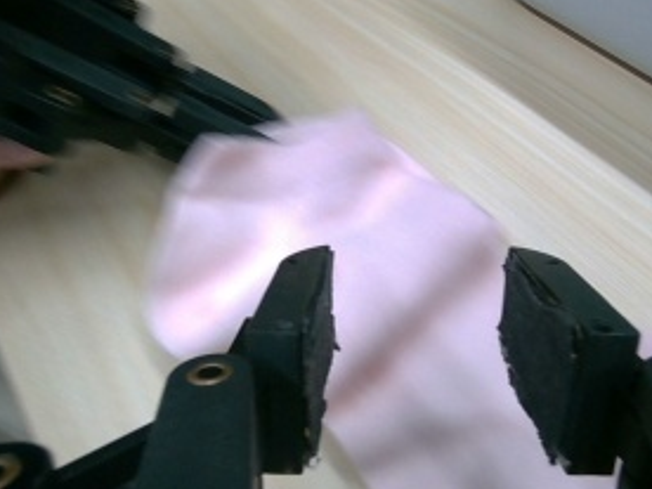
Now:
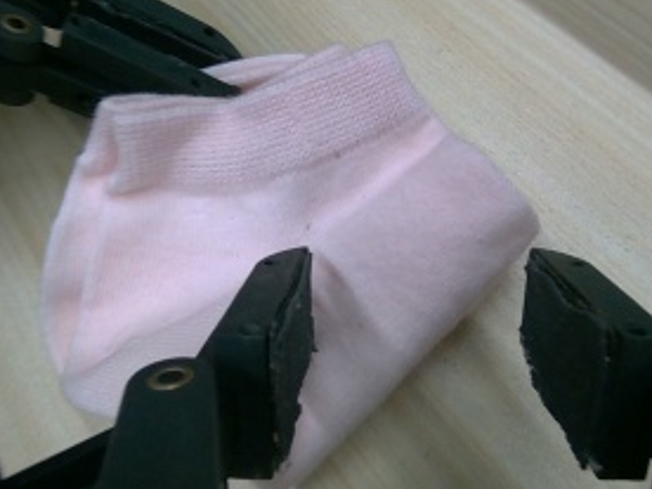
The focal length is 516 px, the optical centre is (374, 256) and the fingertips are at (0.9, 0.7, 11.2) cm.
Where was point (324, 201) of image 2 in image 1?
[342, 215]
